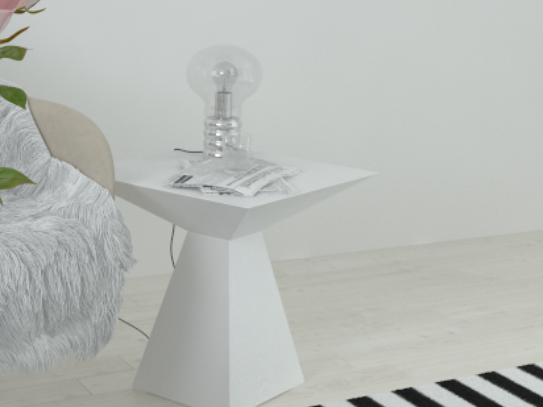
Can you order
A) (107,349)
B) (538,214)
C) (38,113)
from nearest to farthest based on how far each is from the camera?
(38,113), (107,349), (538,214)

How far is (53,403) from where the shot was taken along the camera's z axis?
8.78ft

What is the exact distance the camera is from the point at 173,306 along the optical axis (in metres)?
2.72

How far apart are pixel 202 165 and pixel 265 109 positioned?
1117 mm

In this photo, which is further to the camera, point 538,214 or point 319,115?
point 538,214

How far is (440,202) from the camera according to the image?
13.7 feet

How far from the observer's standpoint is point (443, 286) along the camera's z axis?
3.66 metres

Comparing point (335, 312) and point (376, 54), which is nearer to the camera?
point (335, 312)

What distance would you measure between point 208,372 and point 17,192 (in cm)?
58

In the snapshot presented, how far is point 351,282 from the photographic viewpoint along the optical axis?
12.0 feet

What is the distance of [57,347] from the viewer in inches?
90.4

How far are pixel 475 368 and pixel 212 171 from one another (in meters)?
0.90

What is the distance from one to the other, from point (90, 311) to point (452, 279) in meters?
1.68

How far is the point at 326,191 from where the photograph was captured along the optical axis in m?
2.63

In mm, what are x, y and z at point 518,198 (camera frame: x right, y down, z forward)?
(924, -20, 4344)

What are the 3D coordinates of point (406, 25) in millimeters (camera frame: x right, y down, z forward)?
(459, -605, 3931)

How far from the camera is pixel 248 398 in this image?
8.75 feet

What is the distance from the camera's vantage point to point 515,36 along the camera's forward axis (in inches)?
164

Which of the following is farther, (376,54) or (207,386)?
(376,54)

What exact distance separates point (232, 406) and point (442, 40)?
1.86m

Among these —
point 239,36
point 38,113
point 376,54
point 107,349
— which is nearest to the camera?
point 38,113

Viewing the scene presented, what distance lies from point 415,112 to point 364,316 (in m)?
0.96

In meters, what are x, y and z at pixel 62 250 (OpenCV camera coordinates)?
(-0.40, 0.09, 2.27)
